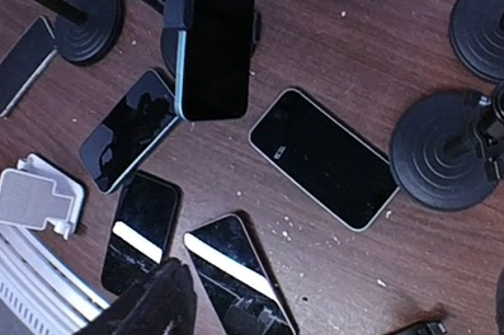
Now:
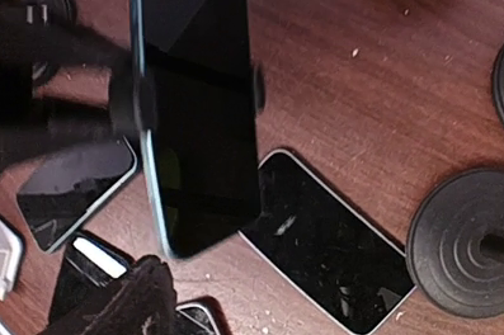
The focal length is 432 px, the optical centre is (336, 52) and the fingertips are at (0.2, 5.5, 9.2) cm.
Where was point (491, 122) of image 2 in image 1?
[450, 59]
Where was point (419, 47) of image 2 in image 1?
[392, 6]
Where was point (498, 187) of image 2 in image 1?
[457, 105]
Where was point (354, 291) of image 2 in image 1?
[353, 193]
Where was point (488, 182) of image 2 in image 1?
[449, 102]
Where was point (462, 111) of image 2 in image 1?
[427, 51]
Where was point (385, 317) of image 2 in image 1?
[376, 213]
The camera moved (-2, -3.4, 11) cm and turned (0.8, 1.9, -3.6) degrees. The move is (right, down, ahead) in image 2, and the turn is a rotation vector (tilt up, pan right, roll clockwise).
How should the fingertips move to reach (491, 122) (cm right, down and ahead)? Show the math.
In image 1: (450, 59)
Lens distortion: too large to triangulate
Estimated depth ≈ 31.4 cm
Right of the camera ≈ 12.0 cm
Down from the camera ≈ 5.4 cm
Offset = (right, down, depth) - fingertips = (12.0, 5.4, 31.4) - (0.2, 5.5, 9.2) = (11.8, -0.1, 22.2) cm
Would the fingertips close on that exact spot? no
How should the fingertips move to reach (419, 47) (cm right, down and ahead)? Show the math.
In image 1: (392, 6)
Lens distortion: small
With the camera's turn undone = (392, 6) rotated by (-0.8, -1.9, 3.6) degrees = (380, 15)
Disparity in x = 380 - 419 = -39 px
Pixels from centre = 380 - 336 = 44 px
Depth = (focal length * move right - pixels from centre * move ahead) / disparity = (432 * (-2) - 44 * 11) / (-39) = (-864 - 484) / (-39) = -1348 / (-39) = 34.6 cm
Right of the camera ≈ 6.8 cm
Down from the camera ≈ -0.4 cm
Offset = (right, down, depth) - fingertips = (6.8, -0.4, 34.6) - (0.2, 5.5, 9.2) = (6.6, -5.9, 25.4) cm
Would the fingertips close on that exact spot? no
